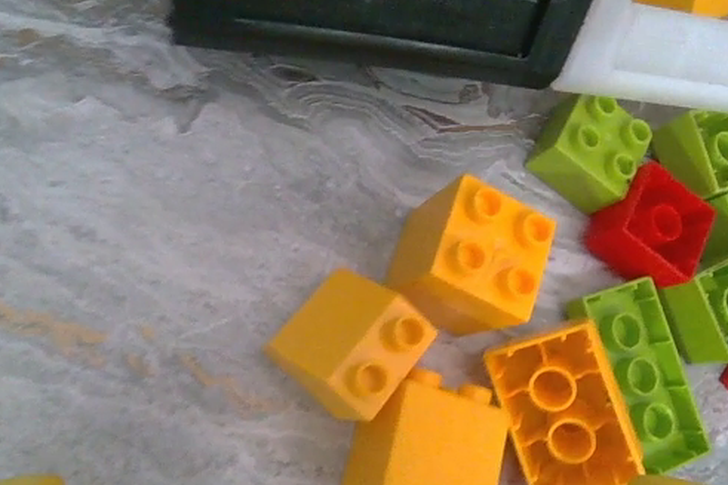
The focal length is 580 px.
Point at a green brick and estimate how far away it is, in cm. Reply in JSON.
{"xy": [590, 147], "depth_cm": 19.4}
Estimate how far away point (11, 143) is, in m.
0.16
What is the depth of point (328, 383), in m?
0.15
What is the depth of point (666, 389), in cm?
20.3
